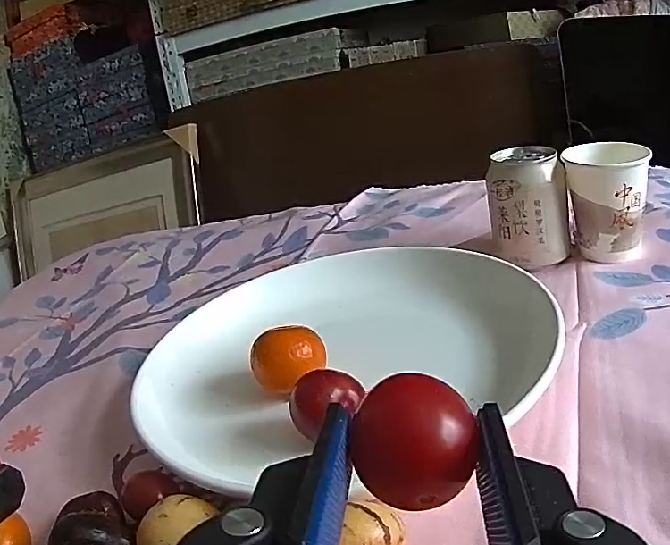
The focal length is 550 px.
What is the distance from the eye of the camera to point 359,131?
1207mm

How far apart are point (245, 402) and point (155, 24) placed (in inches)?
48.02

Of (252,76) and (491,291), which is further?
(252,76)

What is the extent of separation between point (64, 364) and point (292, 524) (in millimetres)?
435

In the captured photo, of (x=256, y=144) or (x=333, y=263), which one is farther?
(x=256, y=144)

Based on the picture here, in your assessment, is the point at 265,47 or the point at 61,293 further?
the point at 265,47

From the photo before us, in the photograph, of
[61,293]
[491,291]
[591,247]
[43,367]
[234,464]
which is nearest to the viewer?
[234,464]

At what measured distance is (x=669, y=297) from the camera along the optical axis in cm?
31.6

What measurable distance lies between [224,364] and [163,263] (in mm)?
291

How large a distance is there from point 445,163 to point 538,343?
0.941 m

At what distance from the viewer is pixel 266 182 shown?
1.294m

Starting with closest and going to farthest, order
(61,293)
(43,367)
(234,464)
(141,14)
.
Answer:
(234,464)
(43,367)
(61,293)
(141,14)

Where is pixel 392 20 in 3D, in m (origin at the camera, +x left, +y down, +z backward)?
(-0.132, -0.646, -1.307)

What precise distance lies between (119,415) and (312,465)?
0.298 meters

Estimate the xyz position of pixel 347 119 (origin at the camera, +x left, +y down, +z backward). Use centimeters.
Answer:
(-2.4, -34.3, -120.7)

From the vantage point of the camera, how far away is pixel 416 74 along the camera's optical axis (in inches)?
44.85

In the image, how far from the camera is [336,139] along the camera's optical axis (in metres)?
1.225

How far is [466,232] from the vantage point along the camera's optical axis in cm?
50.6

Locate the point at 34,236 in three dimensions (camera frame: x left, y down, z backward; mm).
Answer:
(878, -105, -1427)

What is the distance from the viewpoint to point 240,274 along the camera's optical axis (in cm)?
55.1

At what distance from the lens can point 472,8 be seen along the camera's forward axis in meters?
1.227

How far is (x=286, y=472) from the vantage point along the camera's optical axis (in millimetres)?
98
